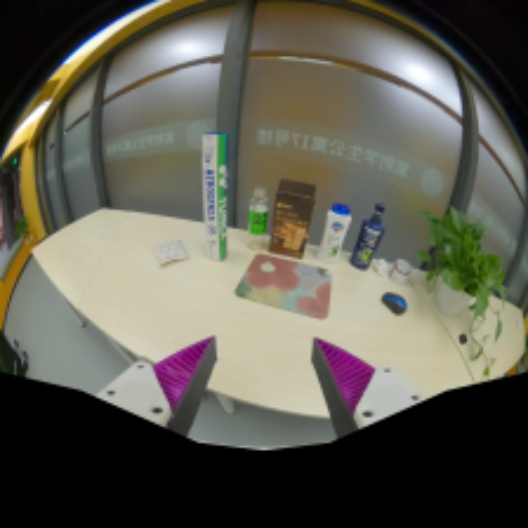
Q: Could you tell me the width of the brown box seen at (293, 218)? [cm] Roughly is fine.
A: 11
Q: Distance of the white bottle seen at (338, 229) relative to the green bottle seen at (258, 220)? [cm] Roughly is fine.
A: 25
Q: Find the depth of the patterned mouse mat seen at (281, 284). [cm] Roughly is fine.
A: 59
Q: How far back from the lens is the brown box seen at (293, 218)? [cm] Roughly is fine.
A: 61
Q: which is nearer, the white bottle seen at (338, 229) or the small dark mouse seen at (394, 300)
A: small dark mouse
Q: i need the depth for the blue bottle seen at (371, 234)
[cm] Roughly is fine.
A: 59
